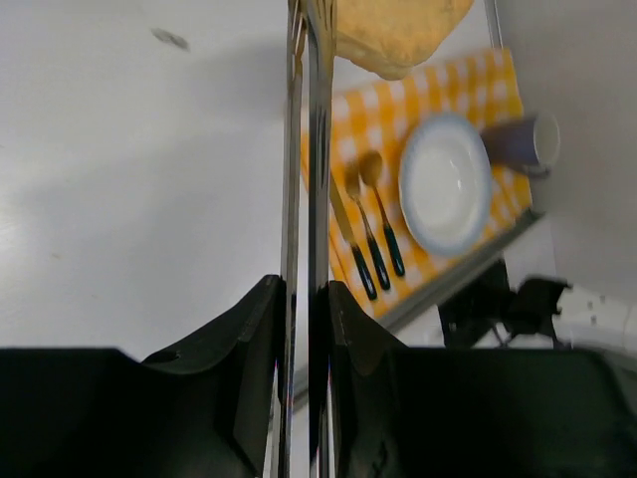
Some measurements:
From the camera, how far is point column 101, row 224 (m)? 0.342 m
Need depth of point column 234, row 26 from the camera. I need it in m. 0.401 m
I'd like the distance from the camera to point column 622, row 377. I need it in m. 0.033 m
